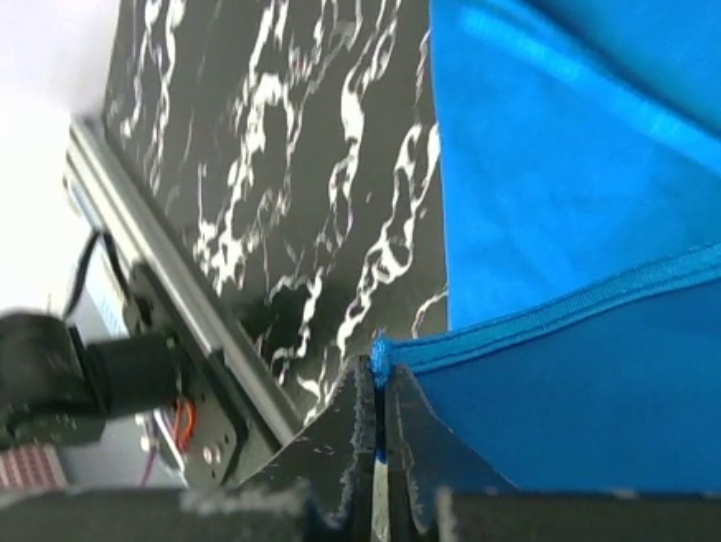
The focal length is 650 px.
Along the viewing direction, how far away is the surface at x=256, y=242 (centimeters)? The surface at x=256, y=242 sits about 42.1 cm away.
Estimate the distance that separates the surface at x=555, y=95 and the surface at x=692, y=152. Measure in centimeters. The distance is about 5.7 cm.
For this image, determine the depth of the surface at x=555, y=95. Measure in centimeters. It's about 24.2 cm away.
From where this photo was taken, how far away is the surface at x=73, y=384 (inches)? 16.7 in, roughly.
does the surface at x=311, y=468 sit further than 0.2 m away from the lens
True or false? false
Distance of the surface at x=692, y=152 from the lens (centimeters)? Looks like 20.7 cm.
